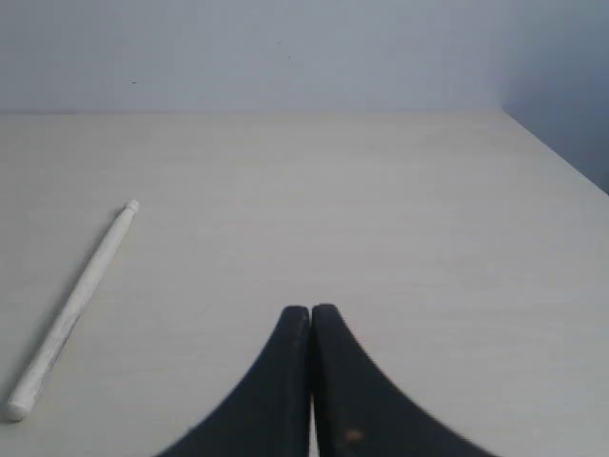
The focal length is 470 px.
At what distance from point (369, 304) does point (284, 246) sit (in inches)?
3.90

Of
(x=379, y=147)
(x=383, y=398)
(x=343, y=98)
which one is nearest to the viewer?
(x=383, y=398)

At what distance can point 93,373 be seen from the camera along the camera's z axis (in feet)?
0.995

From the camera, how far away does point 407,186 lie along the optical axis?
0.526 meters

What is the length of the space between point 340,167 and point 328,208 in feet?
0.304

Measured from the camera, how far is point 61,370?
0.997ft

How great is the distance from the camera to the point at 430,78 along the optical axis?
0.684 meters

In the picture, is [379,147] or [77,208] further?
[379,147]

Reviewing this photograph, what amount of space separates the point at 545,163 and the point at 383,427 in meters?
0.602

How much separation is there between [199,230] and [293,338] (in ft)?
1.160

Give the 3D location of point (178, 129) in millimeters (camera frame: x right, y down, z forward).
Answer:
(-164, -107, 619)

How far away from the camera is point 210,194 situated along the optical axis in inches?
19.42

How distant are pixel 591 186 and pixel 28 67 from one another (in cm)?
70.9

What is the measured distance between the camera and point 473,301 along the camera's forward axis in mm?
377

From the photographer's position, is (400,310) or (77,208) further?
(77,208)

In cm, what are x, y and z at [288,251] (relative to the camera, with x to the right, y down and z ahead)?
(-1.3, 3.7, 41.9)

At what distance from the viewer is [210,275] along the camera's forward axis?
1.272 ft

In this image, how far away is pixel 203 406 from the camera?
0.950 feet

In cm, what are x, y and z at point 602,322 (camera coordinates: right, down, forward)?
(23.1, 8.6, 36.4)

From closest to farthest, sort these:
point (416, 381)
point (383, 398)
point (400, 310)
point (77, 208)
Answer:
point (383, 398) < point (416, 381) < point (400, 310) < point (77, 208)

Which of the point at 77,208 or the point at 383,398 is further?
the point at 77,208

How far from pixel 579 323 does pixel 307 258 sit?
21.8 cm

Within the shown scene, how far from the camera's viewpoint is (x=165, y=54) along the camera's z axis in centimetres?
62.6
